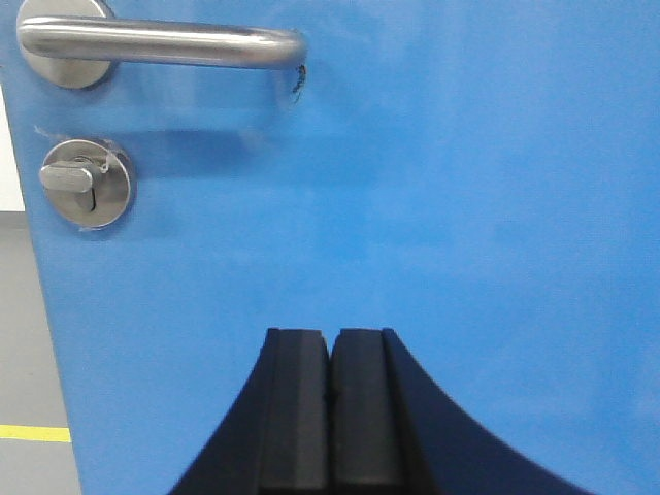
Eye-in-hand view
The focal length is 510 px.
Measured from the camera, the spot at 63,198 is 31.9 centimeters away.
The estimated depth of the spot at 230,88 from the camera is 30.6 centimeters.
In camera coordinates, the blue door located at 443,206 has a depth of 32.6 centimeters.
